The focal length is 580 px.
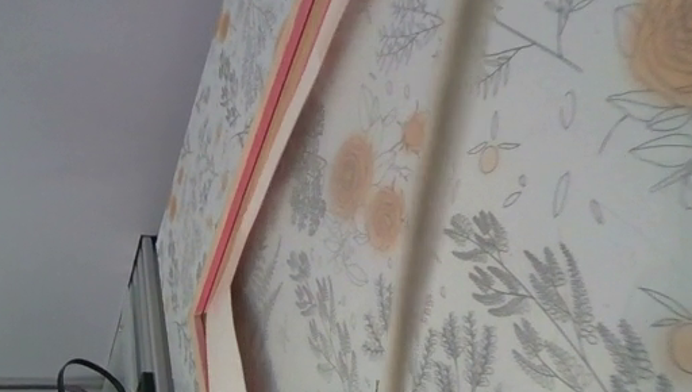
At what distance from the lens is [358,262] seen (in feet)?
0.855

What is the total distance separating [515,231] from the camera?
0.178m

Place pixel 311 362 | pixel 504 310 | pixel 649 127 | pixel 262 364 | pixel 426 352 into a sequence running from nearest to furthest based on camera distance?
1. pixel 649 127
2. pixel 504 310
3. pixel 426 352
4. pixel 311 362
5. pixel 262 364

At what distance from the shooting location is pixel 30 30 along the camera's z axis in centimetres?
57.7

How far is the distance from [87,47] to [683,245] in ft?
1.976

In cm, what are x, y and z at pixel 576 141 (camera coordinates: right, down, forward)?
(6.5, -1.5, 16.4)

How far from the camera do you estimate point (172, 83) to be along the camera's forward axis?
0.648 m

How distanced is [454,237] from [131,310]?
0.623 metres

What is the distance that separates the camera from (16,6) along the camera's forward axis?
56.2cm

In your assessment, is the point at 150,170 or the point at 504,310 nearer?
the point at 504,310

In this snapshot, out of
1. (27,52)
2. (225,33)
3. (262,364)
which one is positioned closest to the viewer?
(262,364)

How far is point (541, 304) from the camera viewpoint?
0.165 metres

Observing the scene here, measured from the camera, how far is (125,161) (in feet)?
2.246

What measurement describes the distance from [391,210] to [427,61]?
0.062 m

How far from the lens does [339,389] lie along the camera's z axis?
0.845 ft

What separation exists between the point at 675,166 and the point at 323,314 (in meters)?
0.184

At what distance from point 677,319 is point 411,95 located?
0.471 ft

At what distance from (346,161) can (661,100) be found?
164mm

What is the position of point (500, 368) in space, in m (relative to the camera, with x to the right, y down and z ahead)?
(0.048, 0.053, 0.175)

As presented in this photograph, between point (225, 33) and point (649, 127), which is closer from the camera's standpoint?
point (649, 127)

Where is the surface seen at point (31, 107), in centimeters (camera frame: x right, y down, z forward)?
(-32.9, -9.2, 61.9)

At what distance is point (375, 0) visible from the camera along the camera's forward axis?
285 mm

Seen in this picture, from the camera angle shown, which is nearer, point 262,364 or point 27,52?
point 262,364
